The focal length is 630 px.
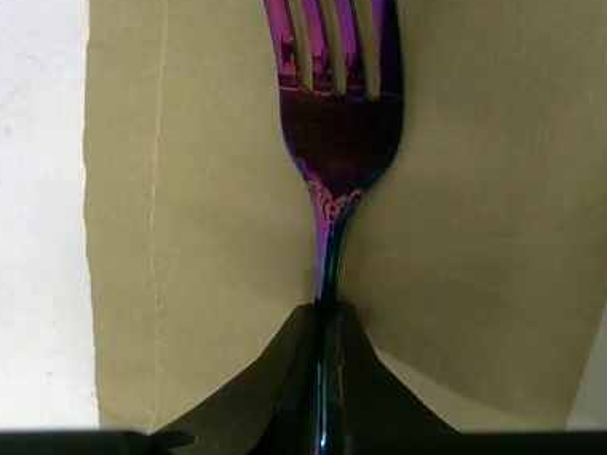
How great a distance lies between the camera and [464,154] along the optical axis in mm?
120

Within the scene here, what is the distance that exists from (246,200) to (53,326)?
0.110m

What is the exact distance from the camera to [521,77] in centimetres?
10.9

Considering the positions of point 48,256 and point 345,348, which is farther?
point 48,256

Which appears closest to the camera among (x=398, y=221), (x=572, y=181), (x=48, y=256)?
(x=572, y=181)

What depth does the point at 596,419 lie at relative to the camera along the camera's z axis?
123 millimetres

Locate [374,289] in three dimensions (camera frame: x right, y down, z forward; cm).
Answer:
(1.6, 1.4, 14.1)

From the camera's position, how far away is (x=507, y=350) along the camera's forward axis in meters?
0.129

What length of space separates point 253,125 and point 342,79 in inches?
1.17

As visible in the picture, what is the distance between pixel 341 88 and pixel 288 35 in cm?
1.5

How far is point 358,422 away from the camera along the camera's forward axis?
0.079 metres

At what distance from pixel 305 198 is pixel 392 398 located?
65 millimetres

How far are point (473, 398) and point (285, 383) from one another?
0.198ft

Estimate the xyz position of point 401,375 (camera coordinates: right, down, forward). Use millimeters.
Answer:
(23, 35, 145)

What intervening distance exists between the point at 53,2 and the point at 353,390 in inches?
5.31

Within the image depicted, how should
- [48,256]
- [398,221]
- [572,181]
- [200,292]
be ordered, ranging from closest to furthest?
[572,181]
[398,221]
[200,292]
[48,256]

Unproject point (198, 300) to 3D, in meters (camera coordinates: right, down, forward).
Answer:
(-0.028, 0.020, 0.174)

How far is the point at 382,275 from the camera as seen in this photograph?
13.9 centimetres

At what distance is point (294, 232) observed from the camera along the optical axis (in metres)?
0.148

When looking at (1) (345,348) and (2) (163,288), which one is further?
(2) (163,288)

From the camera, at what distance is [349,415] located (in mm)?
82

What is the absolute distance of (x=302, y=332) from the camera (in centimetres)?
12.0
